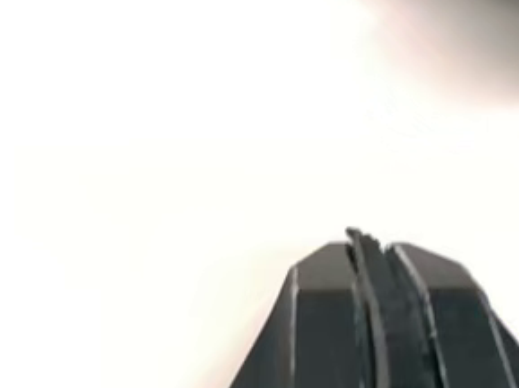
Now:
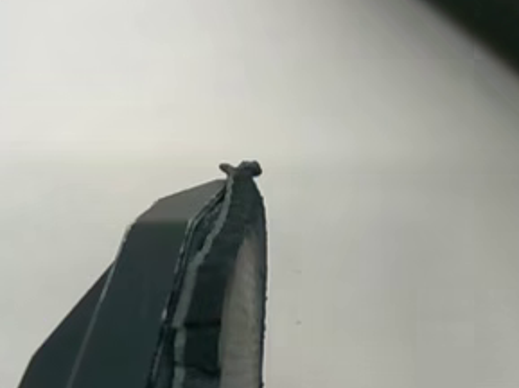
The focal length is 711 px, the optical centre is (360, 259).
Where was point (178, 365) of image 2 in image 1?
on the gripper
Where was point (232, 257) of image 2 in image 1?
on the gripper
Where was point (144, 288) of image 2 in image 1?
on the gripper
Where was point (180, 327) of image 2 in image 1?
on the gripper
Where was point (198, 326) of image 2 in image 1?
on the gripper
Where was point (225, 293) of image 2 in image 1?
on the gripper
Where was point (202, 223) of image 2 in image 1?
on the gripper
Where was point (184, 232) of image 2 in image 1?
on the gripper
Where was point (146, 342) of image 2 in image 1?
on the gripper
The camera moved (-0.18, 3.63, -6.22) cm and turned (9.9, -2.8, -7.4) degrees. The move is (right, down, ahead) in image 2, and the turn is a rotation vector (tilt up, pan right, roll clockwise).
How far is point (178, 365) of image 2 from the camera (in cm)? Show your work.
Same point in image 1: it moves with the camera, so can't triangulate
Depth by eye ≈ 6.0 cm
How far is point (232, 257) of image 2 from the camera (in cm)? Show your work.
Same point in image 1: it moves with the camera, so can't triangulate
Depth by eye ≈ 7.0 cm
